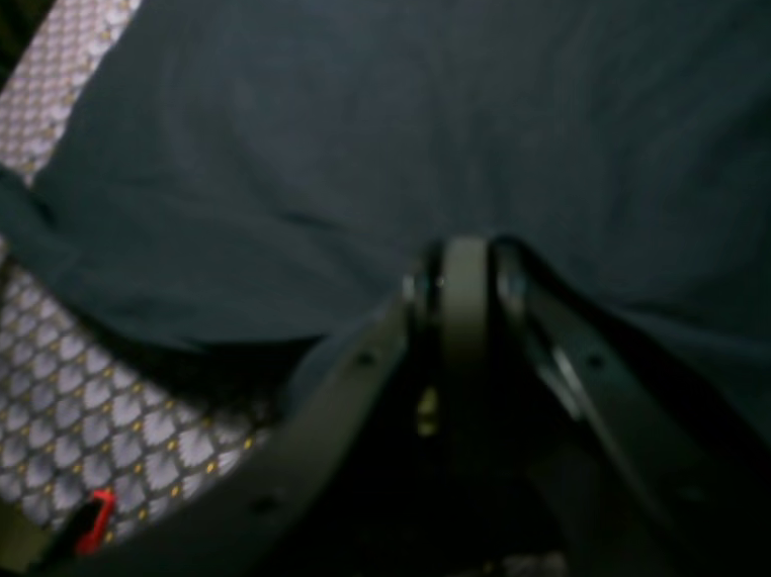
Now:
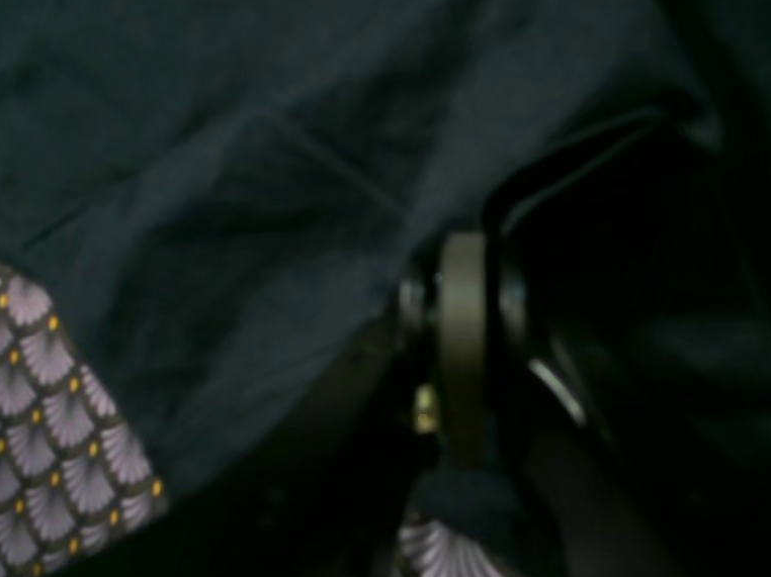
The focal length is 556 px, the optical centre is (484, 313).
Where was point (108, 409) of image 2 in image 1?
hidden
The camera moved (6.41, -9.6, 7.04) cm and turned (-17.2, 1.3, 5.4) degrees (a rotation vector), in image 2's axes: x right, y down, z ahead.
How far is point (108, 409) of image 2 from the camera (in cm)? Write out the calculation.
In image 1: hidden, so can't triangulate
Estimated depth ≈ 20.2 cm
